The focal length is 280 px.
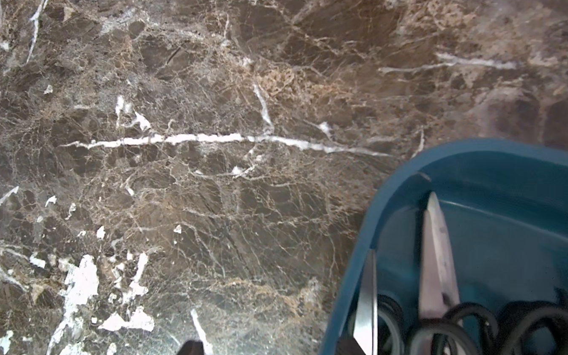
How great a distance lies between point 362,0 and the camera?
0.740 ft

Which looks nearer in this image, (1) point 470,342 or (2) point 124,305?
(1) point 470,342

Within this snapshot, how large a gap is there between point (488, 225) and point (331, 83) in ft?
0.432

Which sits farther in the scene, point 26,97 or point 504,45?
point 26,97

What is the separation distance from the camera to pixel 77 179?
0.239 m

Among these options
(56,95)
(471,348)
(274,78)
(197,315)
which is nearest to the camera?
(471,348)

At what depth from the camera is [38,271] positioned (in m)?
0.229

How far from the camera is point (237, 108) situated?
0.226 meters

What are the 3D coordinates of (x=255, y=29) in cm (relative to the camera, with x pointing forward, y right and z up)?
(23.7, -2.4, 11.1)

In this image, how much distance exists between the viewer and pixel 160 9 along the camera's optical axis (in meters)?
0.257

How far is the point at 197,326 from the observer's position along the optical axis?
0.200 metres

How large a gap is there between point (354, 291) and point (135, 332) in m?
0.179

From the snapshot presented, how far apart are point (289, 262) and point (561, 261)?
0.155m

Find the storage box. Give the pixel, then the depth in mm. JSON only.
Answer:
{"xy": [519, 169], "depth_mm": 137}

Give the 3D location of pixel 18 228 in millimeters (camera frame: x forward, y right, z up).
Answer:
(240, -243, -44)

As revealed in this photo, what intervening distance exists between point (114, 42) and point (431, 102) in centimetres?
27.1

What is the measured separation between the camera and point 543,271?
171 millimetres

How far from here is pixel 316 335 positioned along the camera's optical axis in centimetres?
18.7
